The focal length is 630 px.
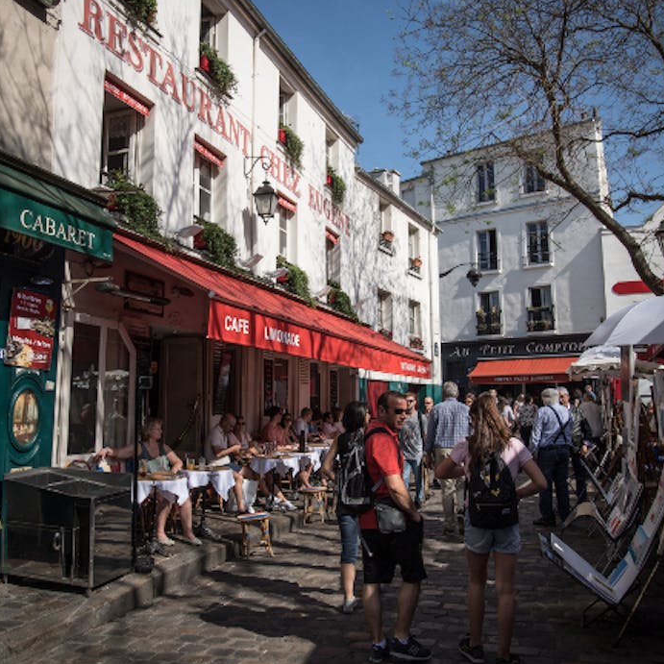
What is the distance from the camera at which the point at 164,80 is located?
8.97 metres

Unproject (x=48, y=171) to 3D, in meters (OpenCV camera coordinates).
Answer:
(-2.74, -1.55, 6.07)

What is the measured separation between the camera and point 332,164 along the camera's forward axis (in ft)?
51.6

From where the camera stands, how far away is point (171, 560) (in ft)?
19.8

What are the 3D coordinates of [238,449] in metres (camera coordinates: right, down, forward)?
(-1.32, 1.65, 8.97)

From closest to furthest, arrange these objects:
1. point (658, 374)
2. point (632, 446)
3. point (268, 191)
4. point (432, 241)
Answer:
point (658, 374)
point (632, 446)
point (268, 191)
point (432, 241)

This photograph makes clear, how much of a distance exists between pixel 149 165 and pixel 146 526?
4.74 m

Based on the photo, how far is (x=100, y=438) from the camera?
803 centimetres

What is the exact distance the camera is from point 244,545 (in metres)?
6.88

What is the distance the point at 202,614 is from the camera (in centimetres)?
505

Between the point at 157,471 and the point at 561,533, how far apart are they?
493 centimetres

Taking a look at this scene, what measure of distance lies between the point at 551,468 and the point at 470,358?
68.1 ft

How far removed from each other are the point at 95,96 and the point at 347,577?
6212 millimetres

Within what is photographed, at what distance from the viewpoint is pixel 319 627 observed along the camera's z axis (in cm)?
472

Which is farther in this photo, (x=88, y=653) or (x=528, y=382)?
(x=528, y=382)

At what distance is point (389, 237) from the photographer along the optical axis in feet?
61.4

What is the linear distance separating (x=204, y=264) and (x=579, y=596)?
6402mm

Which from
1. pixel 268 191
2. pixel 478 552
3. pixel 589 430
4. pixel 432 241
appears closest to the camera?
pixel 478 552

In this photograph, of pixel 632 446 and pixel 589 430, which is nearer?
pixel 632 446

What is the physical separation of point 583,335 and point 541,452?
19.4 m

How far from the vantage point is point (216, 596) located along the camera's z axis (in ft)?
18.2

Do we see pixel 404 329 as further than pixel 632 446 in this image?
Yes

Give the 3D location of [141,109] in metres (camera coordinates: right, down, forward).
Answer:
(-2.60, -3.05, 8.56)
